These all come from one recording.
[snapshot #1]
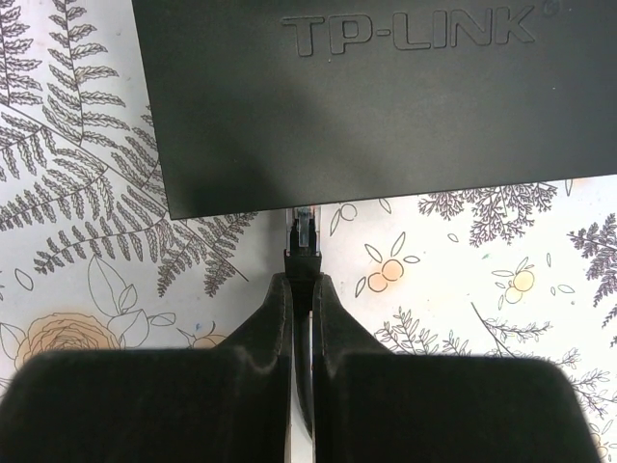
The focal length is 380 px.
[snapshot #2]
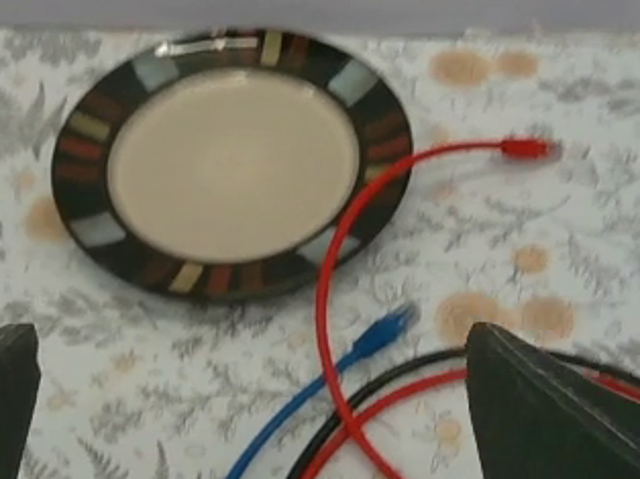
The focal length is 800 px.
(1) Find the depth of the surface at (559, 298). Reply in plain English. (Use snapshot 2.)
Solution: The surface at (559, 298) sits about 455 millimeters away.
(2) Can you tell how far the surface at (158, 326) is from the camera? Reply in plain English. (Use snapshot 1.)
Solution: 152 millimeters.
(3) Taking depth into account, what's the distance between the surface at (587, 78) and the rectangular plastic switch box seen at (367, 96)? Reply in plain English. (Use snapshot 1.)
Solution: Just about 71 millimeters.
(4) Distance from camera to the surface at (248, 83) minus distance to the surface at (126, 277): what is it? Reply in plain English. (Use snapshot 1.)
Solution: -38 millimeters.
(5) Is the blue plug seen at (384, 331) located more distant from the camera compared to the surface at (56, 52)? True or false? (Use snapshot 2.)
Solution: False.
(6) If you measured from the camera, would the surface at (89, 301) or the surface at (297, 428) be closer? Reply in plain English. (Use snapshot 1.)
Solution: The surface at (89, 301) is the nearer one.
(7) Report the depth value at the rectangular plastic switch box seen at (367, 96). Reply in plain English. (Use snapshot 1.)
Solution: 113 millimeters from the camera.
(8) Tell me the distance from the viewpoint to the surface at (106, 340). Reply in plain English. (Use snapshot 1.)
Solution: It's about 151 millimeters away.
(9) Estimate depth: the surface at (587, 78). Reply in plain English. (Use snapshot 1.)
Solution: Estimated at 118 millimeters.
